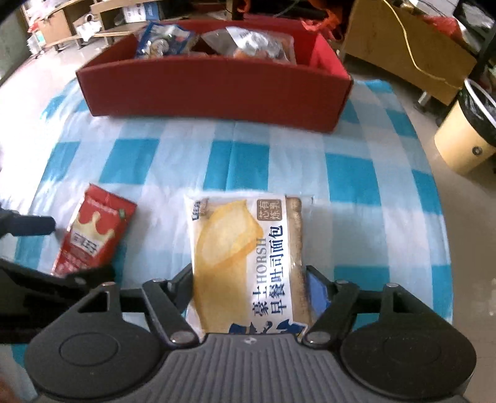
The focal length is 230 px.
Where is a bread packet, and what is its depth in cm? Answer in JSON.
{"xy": [248, 257], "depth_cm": 13.1}
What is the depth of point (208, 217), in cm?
14.2
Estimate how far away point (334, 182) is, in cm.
20.2
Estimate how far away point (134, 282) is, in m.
0.159
